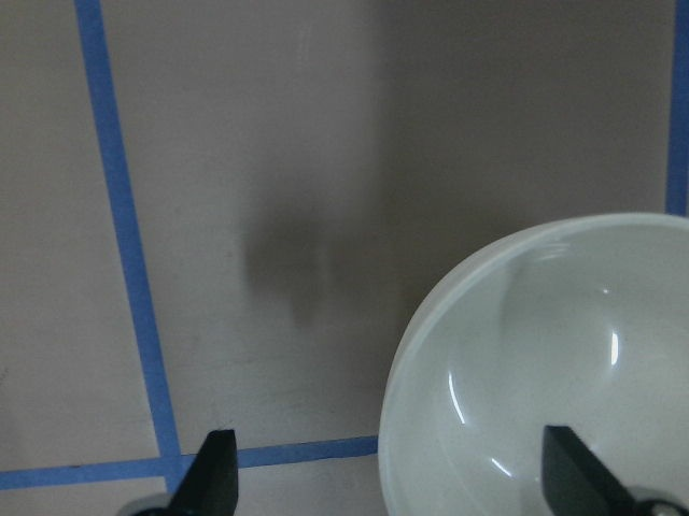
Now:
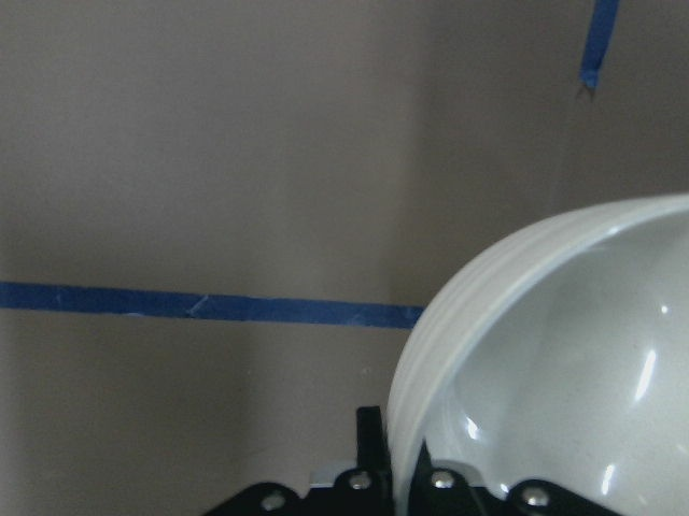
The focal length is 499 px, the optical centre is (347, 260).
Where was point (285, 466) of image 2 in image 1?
out of view
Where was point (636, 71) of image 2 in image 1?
out of view
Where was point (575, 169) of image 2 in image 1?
out of view
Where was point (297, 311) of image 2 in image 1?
out of view
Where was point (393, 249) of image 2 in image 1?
out of view
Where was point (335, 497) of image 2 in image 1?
on the gripper
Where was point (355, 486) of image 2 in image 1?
on the gripper
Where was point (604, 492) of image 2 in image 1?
out of view
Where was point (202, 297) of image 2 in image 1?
out of view
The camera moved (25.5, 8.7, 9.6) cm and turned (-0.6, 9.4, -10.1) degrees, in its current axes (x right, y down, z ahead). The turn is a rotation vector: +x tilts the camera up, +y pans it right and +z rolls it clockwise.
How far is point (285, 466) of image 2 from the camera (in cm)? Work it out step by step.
Same point in image 1: out of view, so can't triangulate
Depth by eye ≈ 21.0 cm
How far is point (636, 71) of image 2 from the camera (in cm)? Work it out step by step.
Same point in image 1: out of view, so can't triangulate
Depth by eye ≈ 19.0 cm
